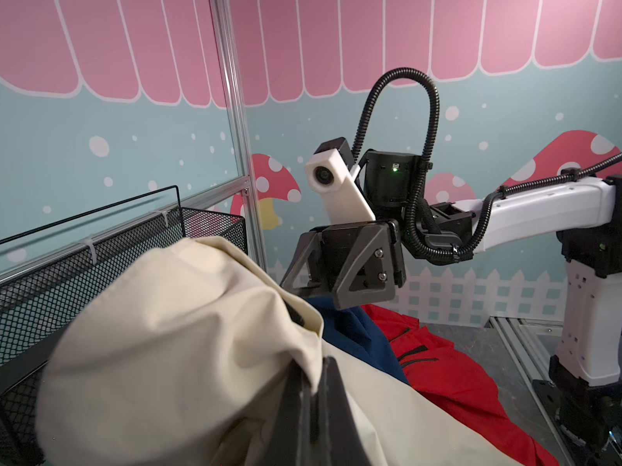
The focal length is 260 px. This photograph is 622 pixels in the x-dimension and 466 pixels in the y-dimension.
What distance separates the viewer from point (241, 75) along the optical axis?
0.738 m

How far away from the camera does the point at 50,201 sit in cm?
36.7

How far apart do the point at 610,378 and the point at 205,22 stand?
3.563 ft

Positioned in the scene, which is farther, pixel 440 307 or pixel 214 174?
pixel 440 307

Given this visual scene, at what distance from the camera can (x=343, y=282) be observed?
20.7 cm

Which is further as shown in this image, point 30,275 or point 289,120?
point 289,120

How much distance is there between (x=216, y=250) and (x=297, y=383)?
1.92 inches

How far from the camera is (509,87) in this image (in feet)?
1.940

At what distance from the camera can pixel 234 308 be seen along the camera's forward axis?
0.264ft

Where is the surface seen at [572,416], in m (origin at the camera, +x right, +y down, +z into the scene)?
(0.482, 0.317, 0.484)

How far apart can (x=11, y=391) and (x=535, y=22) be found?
0.938m

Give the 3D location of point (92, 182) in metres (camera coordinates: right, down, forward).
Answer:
(-0.350, -0.076, 0.419)

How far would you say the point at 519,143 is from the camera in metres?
0.624

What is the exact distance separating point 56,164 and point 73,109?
0.085 meters

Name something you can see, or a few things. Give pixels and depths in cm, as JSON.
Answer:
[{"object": "collar fabric", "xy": [311, 364], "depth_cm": 7.8}]

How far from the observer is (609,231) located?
341 mm

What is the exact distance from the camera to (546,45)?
55.0cm

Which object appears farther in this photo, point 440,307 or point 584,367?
point 440,307
